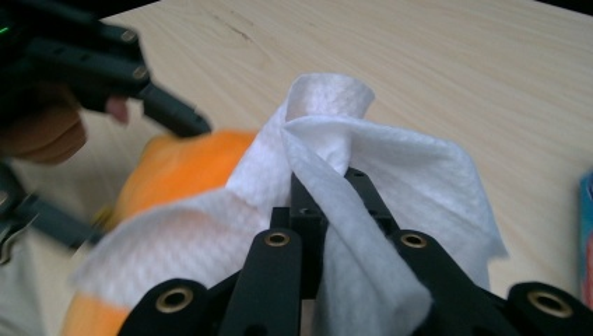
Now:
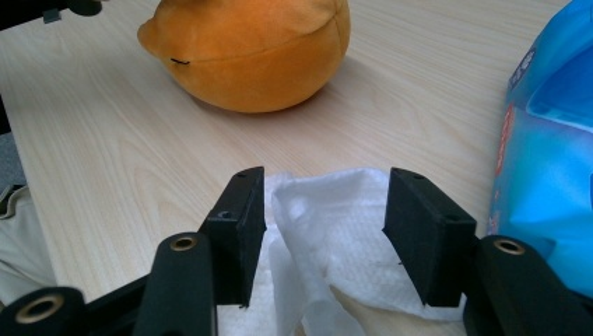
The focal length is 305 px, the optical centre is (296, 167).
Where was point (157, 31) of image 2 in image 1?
moved
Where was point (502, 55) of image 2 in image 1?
[565, 138]
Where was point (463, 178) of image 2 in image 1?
hidden
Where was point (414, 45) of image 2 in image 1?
[465, 113]
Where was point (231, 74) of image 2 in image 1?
hidden
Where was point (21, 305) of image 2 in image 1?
on the gripper
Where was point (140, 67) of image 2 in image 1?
hidden
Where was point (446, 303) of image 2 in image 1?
on the gripper
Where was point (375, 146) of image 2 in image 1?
hidden
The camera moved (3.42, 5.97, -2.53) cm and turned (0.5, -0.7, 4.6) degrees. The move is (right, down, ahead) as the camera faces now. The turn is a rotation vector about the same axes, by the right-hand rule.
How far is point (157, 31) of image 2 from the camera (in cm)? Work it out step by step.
In image 1: it moved, so can't triangulate
Depth by eye ~ 21.0 cm
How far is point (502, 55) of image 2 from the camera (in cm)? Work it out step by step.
In image 1: (565, 138)
Lens distortion: small
With the camera's turn undone = (565, 138) rotated by (-0.5, 0.7, -4.6) degrees = (568, 119)
Shift in x = 568 - 502 = 66 px
Pixels from centre = 568 - 296 = 272 px
Depth = (focal length * move right - pixels from centre * move ahead) / shift = (305 * 3.42 - 272 * (-2.53)) / 66 = (1043.1 - (-688.16)) / 66 = 1731.26 / 66 = 26.2 cm
